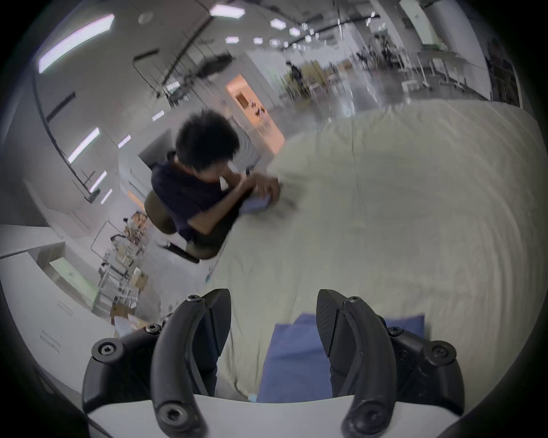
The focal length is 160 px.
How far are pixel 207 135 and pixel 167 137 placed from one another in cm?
486.0

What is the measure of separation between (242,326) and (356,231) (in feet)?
1.173

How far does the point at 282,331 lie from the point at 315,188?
1.396 feet

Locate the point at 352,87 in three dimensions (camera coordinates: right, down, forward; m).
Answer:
(2.137, -3.609, 3.099)

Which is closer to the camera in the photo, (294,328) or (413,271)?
(413,271)

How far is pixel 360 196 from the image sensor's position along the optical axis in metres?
0.388

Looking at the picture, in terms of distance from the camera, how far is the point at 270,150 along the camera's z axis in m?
2.990

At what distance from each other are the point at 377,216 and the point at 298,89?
613.8cm

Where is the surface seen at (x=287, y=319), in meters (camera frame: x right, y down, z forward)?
(0.028, 0.208, 0.296)

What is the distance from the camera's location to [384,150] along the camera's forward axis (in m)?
0.435

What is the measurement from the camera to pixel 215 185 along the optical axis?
26.48 inches

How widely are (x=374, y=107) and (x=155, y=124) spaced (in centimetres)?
527.8

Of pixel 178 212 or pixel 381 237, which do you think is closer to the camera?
pixel 381 237

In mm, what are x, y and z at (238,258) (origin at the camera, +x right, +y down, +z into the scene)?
(-120, 130, 528)

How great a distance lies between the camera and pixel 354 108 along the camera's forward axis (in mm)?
2142

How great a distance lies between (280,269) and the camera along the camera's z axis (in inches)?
15.67

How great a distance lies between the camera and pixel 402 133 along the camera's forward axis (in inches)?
16.72

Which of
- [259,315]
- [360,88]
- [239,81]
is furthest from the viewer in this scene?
[239,81]

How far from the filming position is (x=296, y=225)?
464 millimetres

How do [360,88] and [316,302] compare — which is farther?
[360,88]

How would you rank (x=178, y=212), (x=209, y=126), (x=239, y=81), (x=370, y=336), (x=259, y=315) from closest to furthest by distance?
(x=370, y=336), (x=259, y=315), (x=209, y=126), (x=178, y=212), (x=239, y=81)

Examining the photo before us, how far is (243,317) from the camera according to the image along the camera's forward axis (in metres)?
0.360

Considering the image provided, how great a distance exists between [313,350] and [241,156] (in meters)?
2.355
